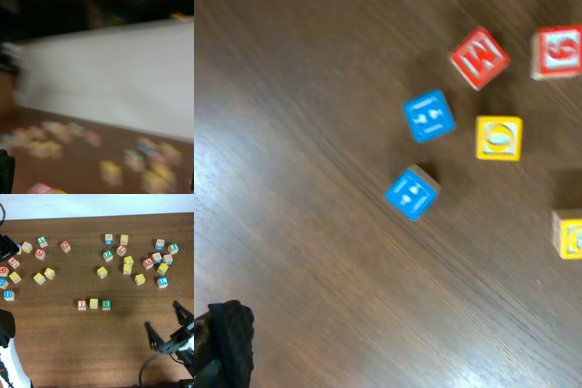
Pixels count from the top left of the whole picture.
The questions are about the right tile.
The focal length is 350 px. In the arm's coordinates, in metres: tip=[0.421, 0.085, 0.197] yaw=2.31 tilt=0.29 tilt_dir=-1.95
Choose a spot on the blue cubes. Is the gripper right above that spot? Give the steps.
Blue cubes: at (429, 114)
Going straight down, the gripper lands at: (456, 187)
Gap right in the picture ≈ -0.019 m
Gap up in the picture ≈ 0.058 m
Picture right, in the arm's axes = (cos(yaw), sin(yaw)) = (cos(2.31), sin(2.31)) = (-0.674, 0.739)
Picture up, in the arm's axes = (-sin(yaw), cos(yaw)) = (-0.739, -0.674)
Move = gap right × picture right + gap up × picture up = -0.019 × (-0.674, 0.739) + 0.058 × (-0.739, -0.674) = (-0.030, -0.053) m
Goal = tip + move = (0.421, 0.085) + (-0.030, -0.053) = (0.391, 0.032) m
Distance to move = √((-0.030)² + (-0.053)²) = 0.061 m
Lined up (within 0.02 m)? 0.061 ≥ 0.02, so no
